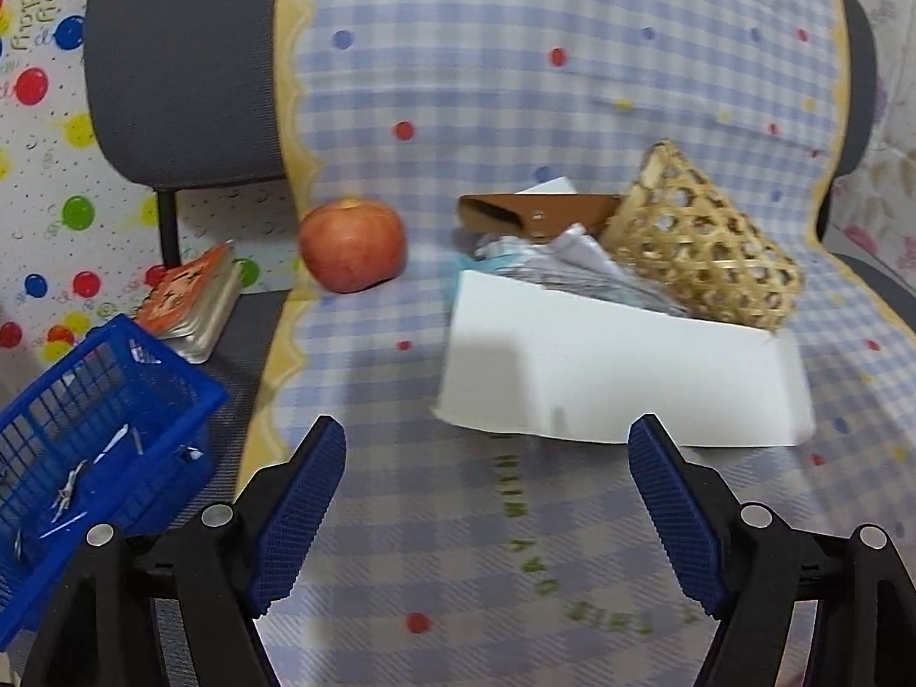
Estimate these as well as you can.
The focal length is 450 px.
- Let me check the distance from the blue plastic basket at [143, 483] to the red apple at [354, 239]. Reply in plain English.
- The vector from the blue plastic basket at [143, 483] to the red apple at [354, 239] has a length of 212 mm.
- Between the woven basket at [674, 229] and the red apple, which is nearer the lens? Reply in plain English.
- Comparing how far the red apple and the woven basket at [674, 229] are from the camera, the nearer is the woven basket.
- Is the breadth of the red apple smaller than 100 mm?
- yes
